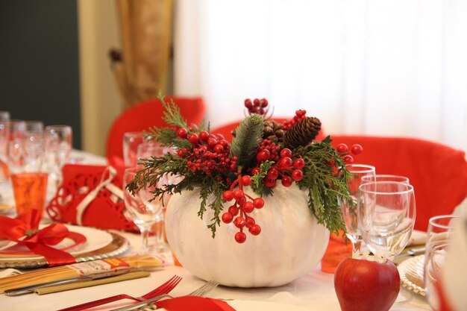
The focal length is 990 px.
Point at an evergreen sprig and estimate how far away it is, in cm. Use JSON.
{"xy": [324, 183], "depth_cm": 140.6}
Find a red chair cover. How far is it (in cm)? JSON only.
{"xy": [233, 125], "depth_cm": 249.4}
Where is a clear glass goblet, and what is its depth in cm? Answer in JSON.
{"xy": [352, 203], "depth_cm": 141.4}
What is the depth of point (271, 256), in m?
1.399
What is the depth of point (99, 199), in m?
1.828
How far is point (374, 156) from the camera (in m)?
2.100
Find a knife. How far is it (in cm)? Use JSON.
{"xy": [63, 281], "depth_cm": 142.7}
